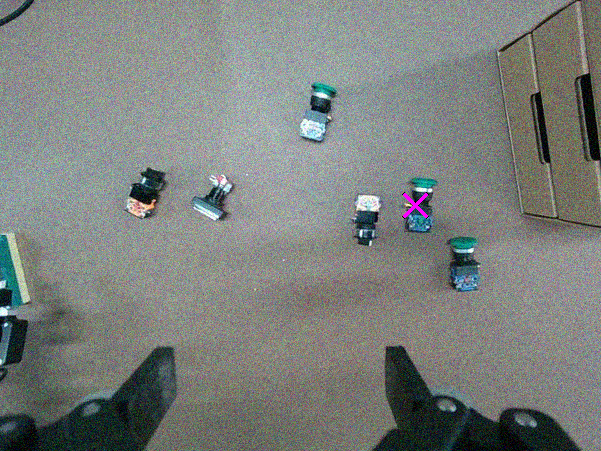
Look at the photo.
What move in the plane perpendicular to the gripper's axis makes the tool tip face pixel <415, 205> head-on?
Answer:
0.181 m right, then 0.048 m up
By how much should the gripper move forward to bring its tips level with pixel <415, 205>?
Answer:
0.379 m
